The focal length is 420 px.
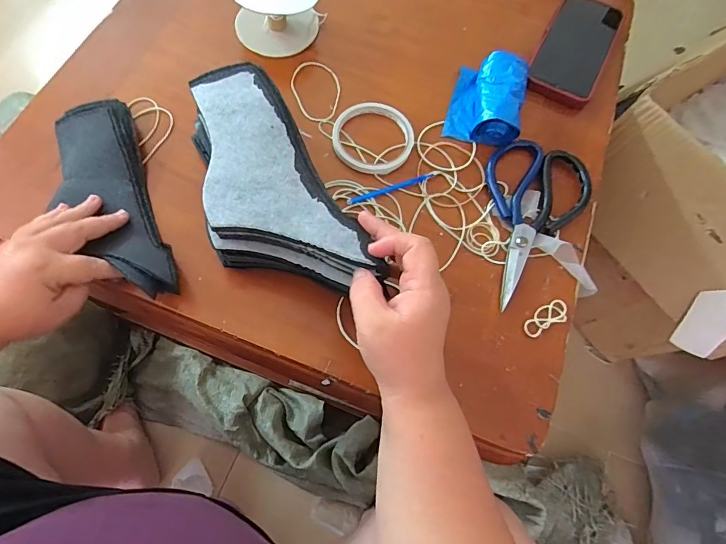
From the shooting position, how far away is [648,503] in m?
0.73

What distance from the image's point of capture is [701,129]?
2.207 feet

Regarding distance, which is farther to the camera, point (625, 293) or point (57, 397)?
point (625, 293)

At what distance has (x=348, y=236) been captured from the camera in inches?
13.25

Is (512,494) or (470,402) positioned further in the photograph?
(512,494)

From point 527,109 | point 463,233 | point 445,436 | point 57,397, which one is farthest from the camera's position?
point 57,397

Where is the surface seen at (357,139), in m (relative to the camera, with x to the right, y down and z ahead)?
(-0.008, -0.148, 0.473)

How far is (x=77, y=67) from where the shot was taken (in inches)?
17.76

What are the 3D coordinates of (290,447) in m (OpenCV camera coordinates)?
(-0.110, 0.262, 0.619)

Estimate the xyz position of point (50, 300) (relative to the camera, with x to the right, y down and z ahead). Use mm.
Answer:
(-254, 23, 317)

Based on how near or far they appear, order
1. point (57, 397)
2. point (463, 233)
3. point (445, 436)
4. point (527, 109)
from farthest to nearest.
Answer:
point (57, 397), point (527, 109), point (463, 233), point (445, 436)

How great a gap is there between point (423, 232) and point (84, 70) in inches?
16.73

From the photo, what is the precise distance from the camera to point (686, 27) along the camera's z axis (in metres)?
1.29

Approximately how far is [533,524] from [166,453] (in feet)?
1.92

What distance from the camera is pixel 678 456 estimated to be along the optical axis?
66.2 centimetres

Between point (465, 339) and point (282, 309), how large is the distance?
17.5 centimetres

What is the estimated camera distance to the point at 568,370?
34.91 inches

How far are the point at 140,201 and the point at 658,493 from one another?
2.704 ft

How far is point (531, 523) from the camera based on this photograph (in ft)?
1.98

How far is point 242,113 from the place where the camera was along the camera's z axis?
36.7cm

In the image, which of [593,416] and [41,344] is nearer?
[41,344]

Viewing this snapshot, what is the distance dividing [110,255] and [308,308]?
185mm

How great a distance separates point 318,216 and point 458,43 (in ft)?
1.13
